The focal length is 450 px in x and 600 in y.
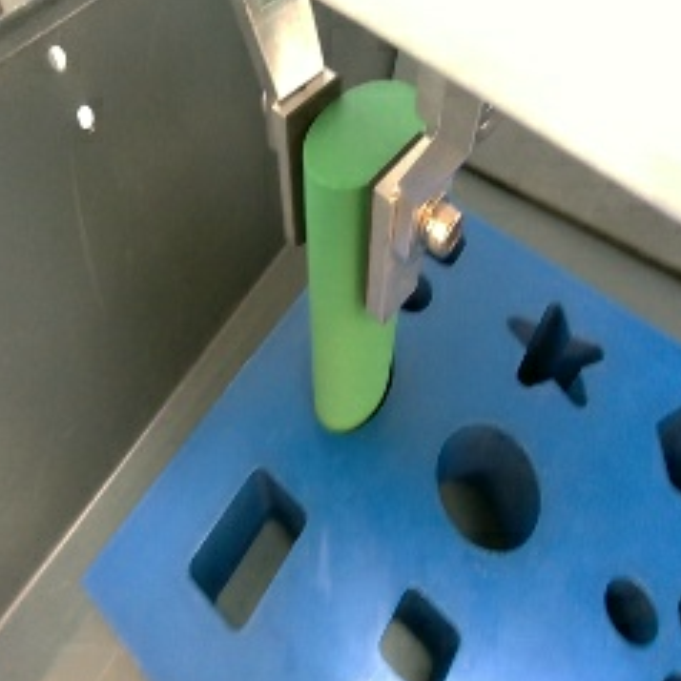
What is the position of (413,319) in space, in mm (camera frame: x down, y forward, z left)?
(-8, 228, -37)

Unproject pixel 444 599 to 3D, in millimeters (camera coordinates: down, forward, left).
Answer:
(74, 169, -40)

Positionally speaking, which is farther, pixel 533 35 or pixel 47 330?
pixel 47 330

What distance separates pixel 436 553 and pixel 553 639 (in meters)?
0.046

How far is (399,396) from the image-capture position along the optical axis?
208 millimetres

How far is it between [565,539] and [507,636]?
40mm

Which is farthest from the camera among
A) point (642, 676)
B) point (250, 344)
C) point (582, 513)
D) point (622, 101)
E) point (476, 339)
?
point (250, 344)

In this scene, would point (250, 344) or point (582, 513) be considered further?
point (250, 344)

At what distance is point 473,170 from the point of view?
0.358m

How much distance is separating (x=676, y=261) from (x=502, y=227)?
4.45 inches

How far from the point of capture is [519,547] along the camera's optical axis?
18.0 centimetres

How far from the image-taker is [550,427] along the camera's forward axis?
203 mm

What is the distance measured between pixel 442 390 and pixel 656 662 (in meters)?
0.107

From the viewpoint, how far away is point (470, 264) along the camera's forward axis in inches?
9.69

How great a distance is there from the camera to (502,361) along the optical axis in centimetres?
21.8

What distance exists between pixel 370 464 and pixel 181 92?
17.4 cm

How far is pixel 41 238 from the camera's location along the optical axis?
19.2cm

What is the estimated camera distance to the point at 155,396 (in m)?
0.257

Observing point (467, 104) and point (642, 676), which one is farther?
point (642, 676)

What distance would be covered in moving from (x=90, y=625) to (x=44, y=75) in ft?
0.614

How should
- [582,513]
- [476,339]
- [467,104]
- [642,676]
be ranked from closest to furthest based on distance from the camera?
1. [467,104]
2. [642,676]
3. [582,513]
4. [476,339]

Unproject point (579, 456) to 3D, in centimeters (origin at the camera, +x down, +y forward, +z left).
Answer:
(3.8, 19.7, -10.4)

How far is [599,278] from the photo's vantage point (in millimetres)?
312
